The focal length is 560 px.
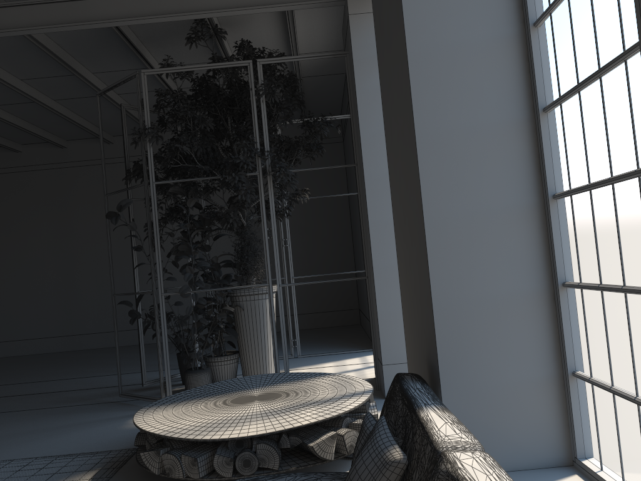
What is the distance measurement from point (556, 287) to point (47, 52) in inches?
263

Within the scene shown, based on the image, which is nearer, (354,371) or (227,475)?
(227,475)

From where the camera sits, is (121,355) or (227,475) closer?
(227,475)

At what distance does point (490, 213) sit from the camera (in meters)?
2.44

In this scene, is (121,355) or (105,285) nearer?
(121,355)

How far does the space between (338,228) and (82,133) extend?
17.9 ft

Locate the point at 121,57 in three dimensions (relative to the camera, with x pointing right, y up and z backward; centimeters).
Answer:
(-271, 248, -754)

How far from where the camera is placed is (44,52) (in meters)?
6.76

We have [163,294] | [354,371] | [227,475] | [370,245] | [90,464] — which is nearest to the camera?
[227,475]

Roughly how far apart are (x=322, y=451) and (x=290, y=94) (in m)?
4.14

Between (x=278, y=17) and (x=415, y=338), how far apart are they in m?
5.08

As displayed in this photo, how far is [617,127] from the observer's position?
6.13 feet

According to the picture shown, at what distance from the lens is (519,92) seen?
97.0 inches

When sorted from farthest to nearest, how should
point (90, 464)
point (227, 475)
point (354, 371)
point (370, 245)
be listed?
point (354, 371)
point (370, 245)
point (90, 464)
point (227, 475)

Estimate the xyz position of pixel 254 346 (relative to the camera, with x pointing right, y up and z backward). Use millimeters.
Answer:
(-742, -1192, -6235)

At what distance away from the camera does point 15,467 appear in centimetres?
409

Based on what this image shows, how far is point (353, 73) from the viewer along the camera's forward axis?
17.2 feet

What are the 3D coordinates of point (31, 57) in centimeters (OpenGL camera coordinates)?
(-377, 239, -725)

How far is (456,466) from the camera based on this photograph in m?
1.45

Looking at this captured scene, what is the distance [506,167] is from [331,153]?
30.0 feet

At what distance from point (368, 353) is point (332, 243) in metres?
4.01

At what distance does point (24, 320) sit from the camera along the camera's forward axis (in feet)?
37.2

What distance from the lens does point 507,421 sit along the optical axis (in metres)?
2.40
